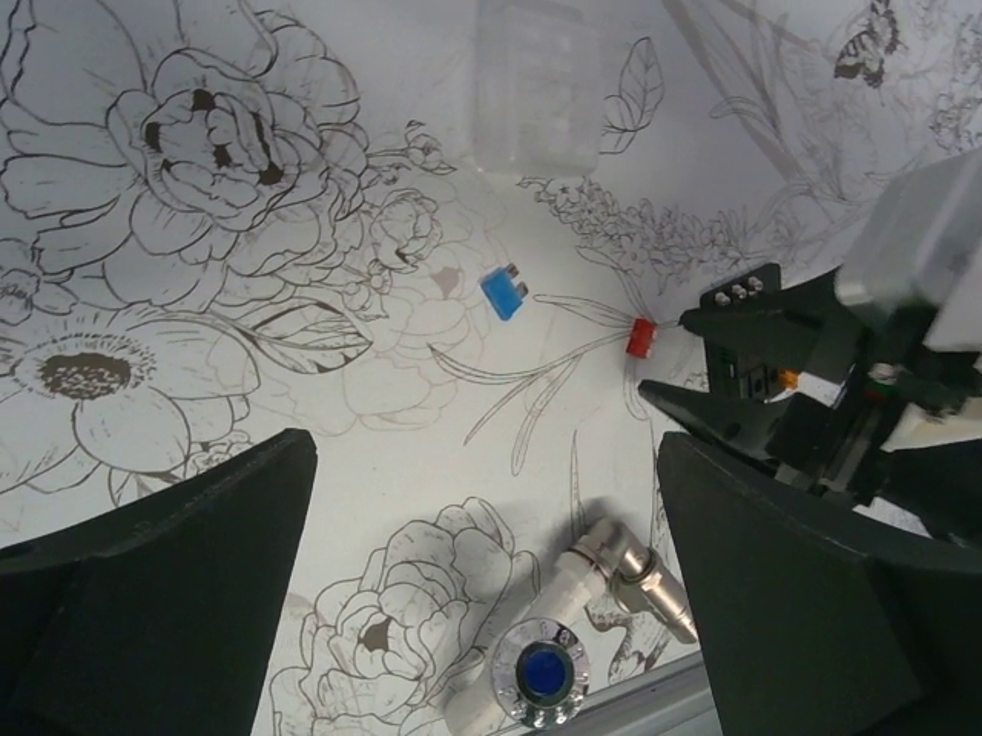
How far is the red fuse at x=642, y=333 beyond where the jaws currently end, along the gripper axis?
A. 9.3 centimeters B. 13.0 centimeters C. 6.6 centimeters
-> B.
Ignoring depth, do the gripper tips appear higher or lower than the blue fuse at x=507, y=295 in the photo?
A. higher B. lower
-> B.
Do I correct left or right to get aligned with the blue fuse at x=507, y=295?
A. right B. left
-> A.
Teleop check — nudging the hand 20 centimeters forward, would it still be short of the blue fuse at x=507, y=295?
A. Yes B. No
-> B.
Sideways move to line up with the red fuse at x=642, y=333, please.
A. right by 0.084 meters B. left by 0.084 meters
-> A.
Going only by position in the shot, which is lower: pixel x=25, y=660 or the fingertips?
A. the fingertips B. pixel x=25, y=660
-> B.
